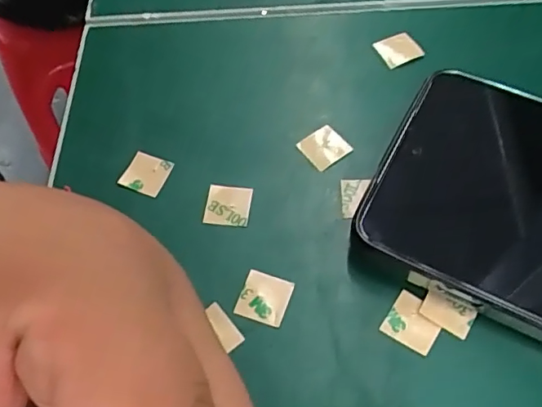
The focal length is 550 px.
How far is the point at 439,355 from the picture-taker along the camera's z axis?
0.520ft

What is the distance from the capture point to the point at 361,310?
0.17 metres

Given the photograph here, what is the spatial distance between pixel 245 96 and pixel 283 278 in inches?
2.97

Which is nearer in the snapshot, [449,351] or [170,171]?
[449,351]

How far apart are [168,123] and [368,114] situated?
0.08m

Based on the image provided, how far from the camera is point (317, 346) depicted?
16.2cm

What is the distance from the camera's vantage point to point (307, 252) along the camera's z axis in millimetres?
178

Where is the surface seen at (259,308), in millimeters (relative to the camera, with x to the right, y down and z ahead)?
(-4, 32, 169)

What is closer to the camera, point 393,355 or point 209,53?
point 393,355

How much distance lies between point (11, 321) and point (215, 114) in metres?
0.14

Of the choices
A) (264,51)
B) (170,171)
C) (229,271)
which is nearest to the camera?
(229,271)

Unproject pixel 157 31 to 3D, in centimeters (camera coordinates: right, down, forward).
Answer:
(-4.9, -7.5, 23.8)

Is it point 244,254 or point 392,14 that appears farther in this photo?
point 392,14

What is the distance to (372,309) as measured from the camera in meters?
0.17

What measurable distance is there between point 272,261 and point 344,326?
31mm

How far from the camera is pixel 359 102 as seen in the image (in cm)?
20.8

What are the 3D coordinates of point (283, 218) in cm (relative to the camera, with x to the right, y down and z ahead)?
(0.4, 0.5, 18.4)

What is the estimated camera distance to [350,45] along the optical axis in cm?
21.8

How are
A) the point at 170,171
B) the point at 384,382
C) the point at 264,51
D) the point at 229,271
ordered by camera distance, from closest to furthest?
the point at 384,382
the point at 229,271
the point at 170,171
the point at 264,51

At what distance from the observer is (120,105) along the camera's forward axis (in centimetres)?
21.8

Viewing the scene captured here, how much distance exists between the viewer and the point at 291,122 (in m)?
0.20

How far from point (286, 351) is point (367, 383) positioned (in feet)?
0.08

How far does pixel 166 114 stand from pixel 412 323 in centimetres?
12.0
